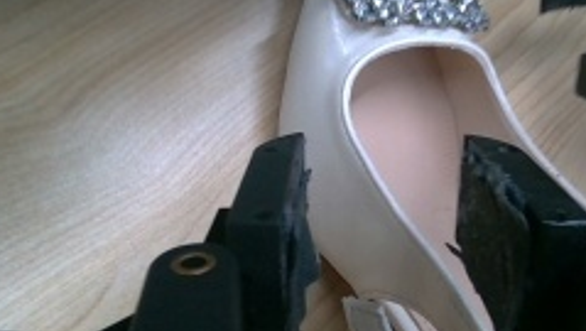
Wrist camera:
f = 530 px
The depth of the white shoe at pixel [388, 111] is 0.197 m.
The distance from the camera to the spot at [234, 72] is 0.190 m.
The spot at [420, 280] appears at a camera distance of 0.127 m.
